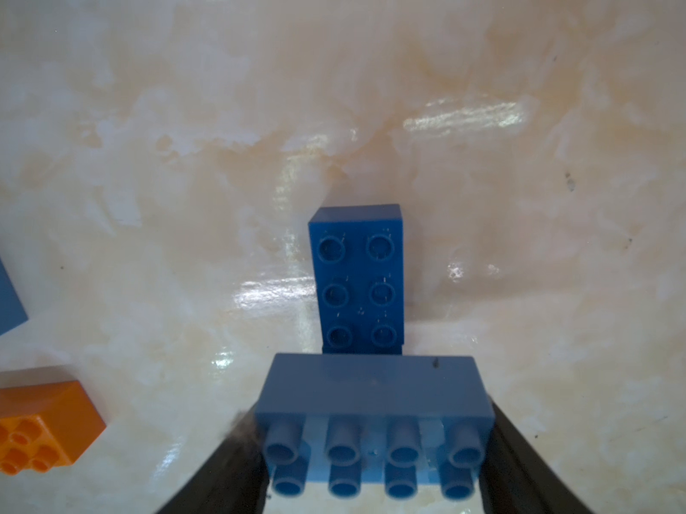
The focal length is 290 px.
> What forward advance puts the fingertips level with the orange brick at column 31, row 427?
20 mm more.
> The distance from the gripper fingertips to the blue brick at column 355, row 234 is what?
Something like 55 mm.
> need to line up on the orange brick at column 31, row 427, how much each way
Roughly 155 mm left and 39 mm down.
